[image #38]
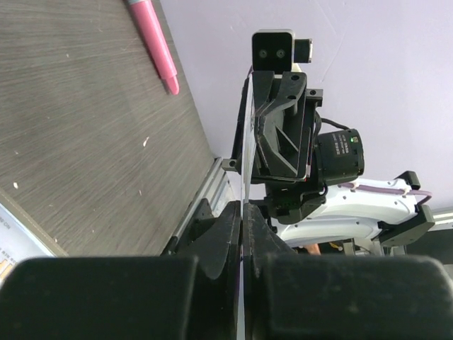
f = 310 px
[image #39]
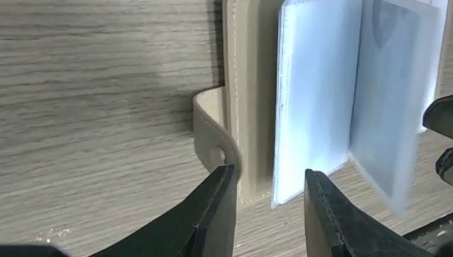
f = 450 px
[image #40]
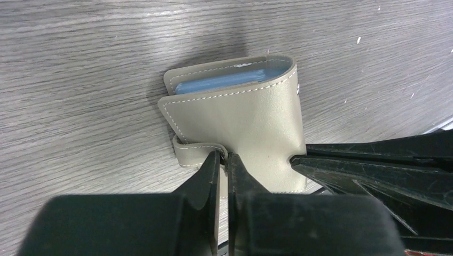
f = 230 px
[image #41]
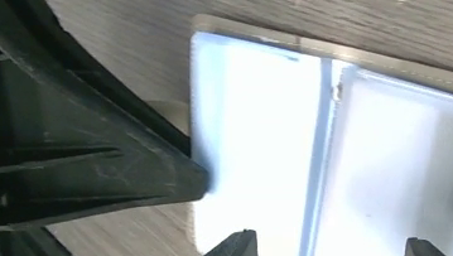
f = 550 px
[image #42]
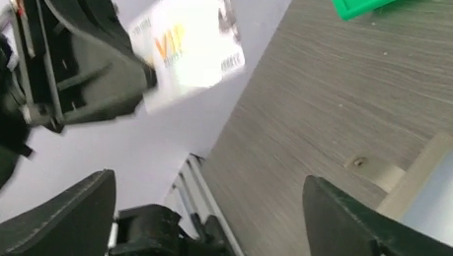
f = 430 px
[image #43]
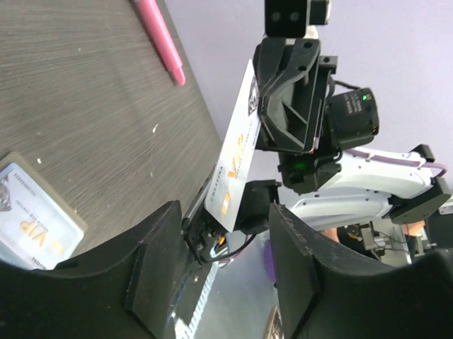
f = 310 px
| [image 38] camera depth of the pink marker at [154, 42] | 0.549 m |
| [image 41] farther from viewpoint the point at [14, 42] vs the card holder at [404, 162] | the point at [14, 42] |
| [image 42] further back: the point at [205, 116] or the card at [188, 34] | the point at [205, 116] |
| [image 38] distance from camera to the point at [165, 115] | 0.579 m |
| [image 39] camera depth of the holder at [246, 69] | 0.191 m |
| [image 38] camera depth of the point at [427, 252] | 0.942 m |
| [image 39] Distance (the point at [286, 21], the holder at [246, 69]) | 0.027 m |
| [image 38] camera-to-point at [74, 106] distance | 0.359 m |
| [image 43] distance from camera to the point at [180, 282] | 0.466 m |
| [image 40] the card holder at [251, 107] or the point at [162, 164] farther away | the point at [162, 164] |
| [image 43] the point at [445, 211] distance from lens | 0.907 m |
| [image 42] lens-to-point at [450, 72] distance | 0.373 m |
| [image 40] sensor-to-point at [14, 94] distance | 0.101 m |
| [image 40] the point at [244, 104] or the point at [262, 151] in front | the point at [244, 104] |
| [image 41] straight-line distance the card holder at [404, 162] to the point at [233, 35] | 0.090 m |
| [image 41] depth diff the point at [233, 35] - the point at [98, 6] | -0.089 m |
